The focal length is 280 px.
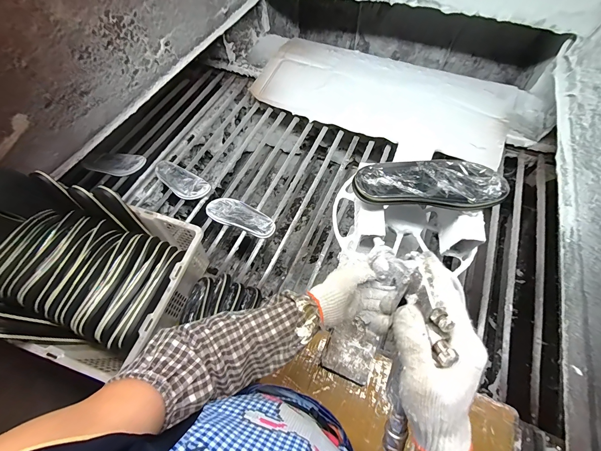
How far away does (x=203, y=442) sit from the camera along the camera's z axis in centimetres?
27.3

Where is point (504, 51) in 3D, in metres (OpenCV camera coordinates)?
(1.008, -0.860, 1.386)

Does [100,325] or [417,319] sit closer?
[417,319]

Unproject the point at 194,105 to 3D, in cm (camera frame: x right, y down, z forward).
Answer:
(-47.5, -53.8, 125.9)

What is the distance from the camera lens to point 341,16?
1.584 m

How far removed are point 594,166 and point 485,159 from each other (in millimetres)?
283

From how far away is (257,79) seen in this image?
1227 millimetres

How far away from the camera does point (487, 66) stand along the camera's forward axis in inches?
57.69

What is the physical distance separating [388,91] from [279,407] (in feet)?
3.728

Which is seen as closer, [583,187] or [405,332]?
[405,332]

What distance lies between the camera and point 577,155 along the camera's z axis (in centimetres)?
74.6

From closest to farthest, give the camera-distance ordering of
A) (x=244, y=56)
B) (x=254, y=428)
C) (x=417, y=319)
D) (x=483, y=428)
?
1. (x=417, y=319)
2. (x=254, y=428)
3. (x=483, y=428)
4. (x=244, y=56)

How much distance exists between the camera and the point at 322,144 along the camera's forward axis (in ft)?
4.690

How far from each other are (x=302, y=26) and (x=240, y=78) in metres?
0.715

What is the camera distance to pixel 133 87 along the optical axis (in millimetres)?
906

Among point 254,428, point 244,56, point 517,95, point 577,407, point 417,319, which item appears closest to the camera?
point 417,319

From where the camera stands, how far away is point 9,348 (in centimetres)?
146.7

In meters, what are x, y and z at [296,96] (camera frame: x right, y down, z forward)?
(-0.016, -0.546, 1.188)

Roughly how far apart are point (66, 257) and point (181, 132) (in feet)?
2.308

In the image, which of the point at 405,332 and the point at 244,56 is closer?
the point at 405,332

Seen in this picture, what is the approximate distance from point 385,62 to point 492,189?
1.020 meters

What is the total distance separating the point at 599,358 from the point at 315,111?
1.075 meters

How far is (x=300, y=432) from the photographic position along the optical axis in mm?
350
